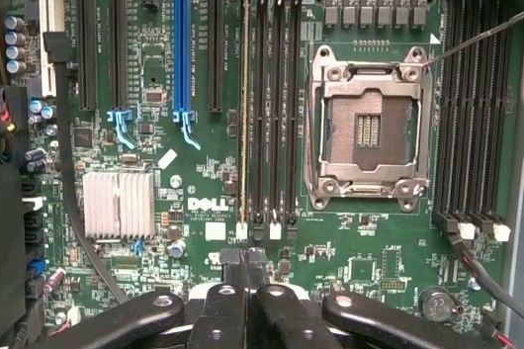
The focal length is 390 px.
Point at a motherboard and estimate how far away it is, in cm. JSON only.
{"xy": [265, 104], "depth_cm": 24.7}
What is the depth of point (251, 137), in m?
0.249
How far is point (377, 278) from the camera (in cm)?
25.7
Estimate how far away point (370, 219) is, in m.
0.253
